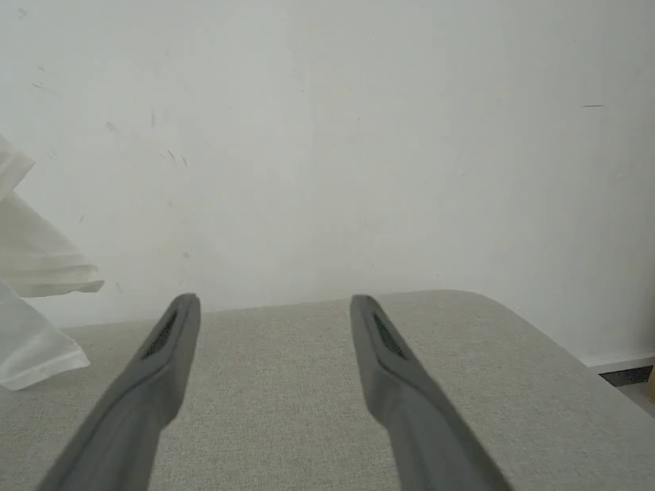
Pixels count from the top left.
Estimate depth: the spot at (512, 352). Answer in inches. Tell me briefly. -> That's 17.2 inches.
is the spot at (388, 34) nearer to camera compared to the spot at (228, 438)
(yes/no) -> no
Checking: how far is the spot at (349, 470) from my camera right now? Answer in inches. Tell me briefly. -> I'd say 11.0 inches.
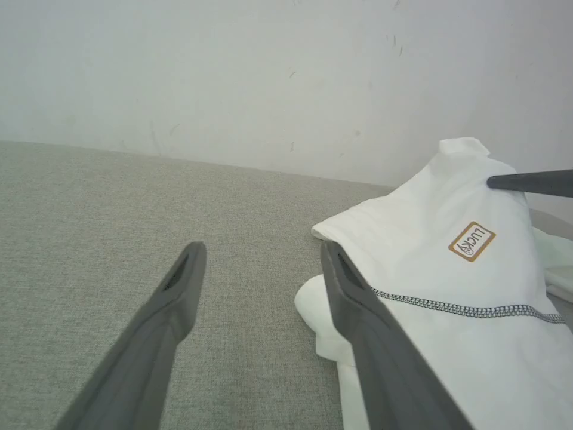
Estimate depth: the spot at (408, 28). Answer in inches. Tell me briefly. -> That's 19.2 inches.
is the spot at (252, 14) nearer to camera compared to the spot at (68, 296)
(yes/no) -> no
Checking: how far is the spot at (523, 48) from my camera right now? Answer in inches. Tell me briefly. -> I'd say 20.9 inches.
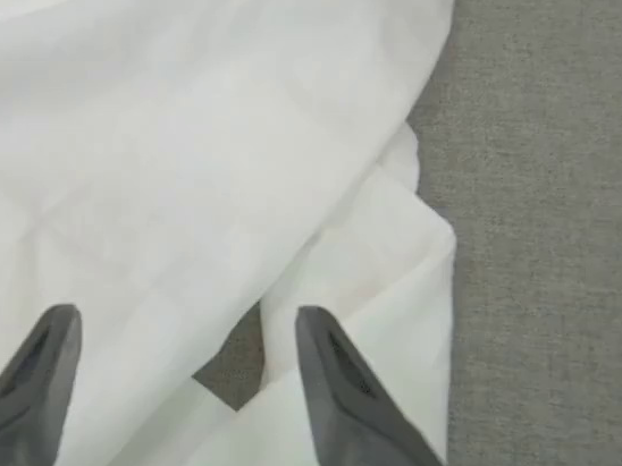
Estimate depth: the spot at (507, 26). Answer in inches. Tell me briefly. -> That's 9.2 inches.
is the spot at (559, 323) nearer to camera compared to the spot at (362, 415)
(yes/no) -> no
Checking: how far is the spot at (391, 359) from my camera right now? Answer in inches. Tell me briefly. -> I'd say 5.8 inches.
